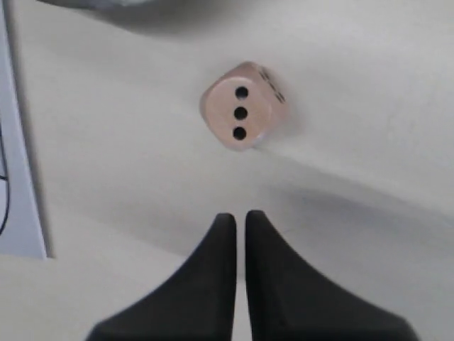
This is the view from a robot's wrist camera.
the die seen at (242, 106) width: 3.0 centimeters
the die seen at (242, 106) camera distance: 13.9 centimeters
